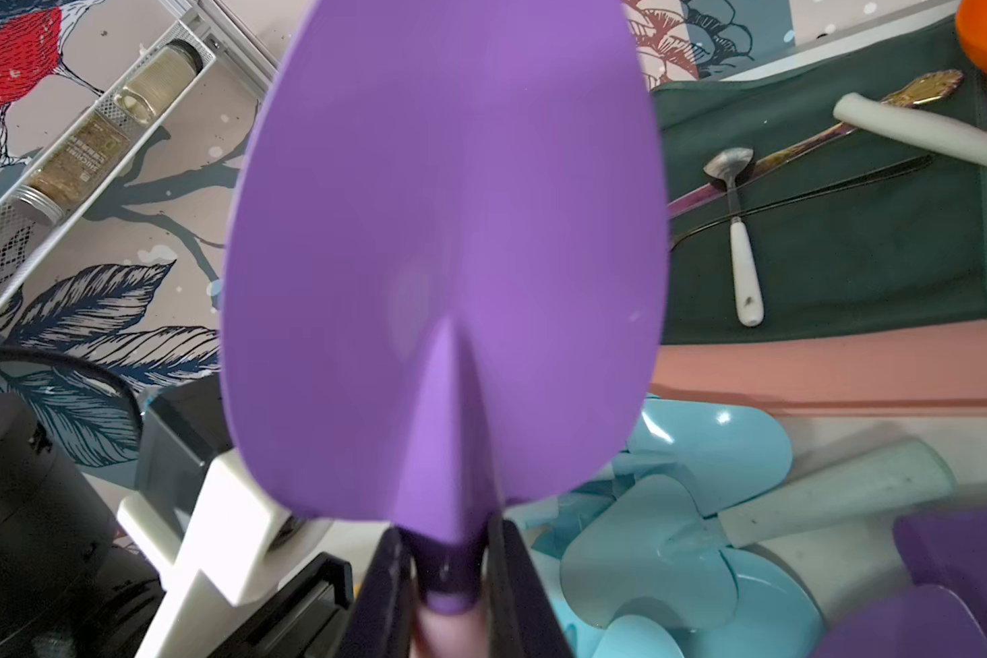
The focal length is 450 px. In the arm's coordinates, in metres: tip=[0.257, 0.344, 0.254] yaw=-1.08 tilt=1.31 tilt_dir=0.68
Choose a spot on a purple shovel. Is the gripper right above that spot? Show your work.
Purple shovel: pixel (443, 292)
Where the gripper would land: (446, 544)
Error right in the image ≈ 0.032 m
Error up in the image ≈ 0.015 m
Image right, in the arm's axes = (cos(yaw), sin(yaw)) = (cos(-1.08), sin(-1.08)) = (0.471, -0.882)
Image up, in the arm's axes = (-sin(yaw), cos(yaw)) = (0.882, 0.471)
Move = error right × image right + error up × image up = 0.032 × (0.471, -0.882) + 0.015 × (0.882, 0.471) = (0.028, -0.021) m
Target = tip + move = (0.257, 0.344) + (0.028, -0.021) = (0.285, 0.323) m
Length of the move = √(0.028² + (-0.021)²) = 0.035 m
Lined up (within 0.02 m)? 0.035 ≥ 0.02, so no
